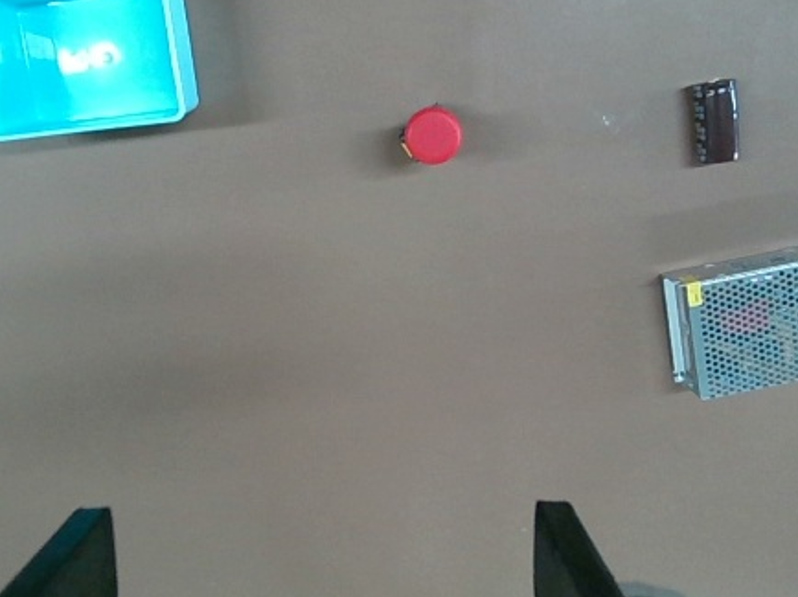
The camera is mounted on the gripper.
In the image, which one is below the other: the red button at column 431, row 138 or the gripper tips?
the gripper tips
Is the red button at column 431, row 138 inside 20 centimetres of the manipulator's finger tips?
no
